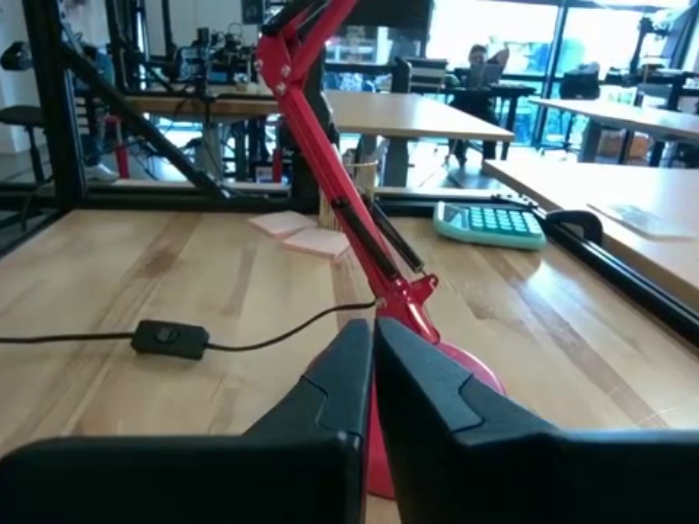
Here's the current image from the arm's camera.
### Give the depth of the spot at pixel (551, 338) relative to the camera. Measure in centimeters. No need to be exact. Digits only.
44

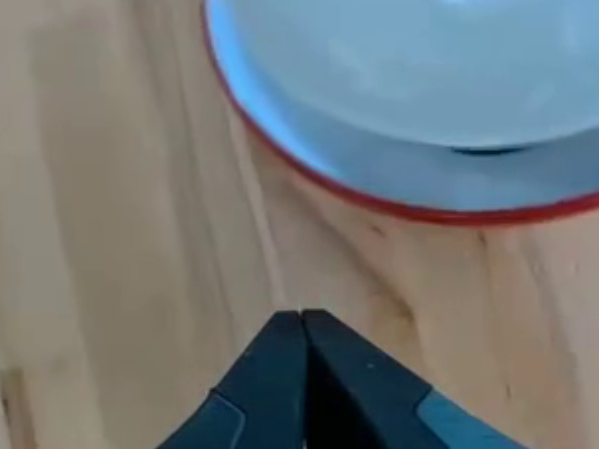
### Give the depth of the spot at pixel (323, 248) relative to the camera. Measure in centimeters. No need to be exact. Digits only.
26

